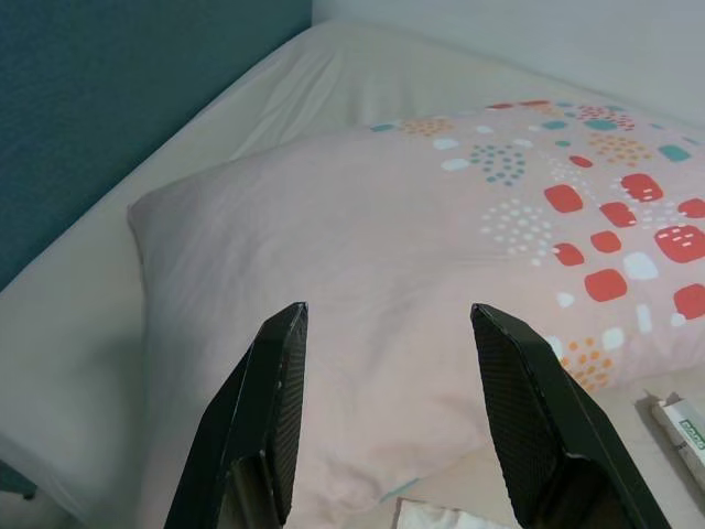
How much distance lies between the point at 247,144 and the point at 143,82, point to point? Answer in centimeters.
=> around 14.7 cm
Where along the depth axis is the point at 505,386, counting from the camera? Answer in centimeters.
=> around 9.0 cm
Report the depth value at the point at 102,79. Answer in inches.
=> around 18.5 in
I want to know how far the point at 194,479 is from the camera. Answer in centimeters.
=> around 6.4 cm
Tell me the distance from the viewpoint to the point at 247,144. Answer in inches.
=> around 24.4 in
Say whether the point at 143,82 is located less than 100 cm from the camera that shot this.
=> yep
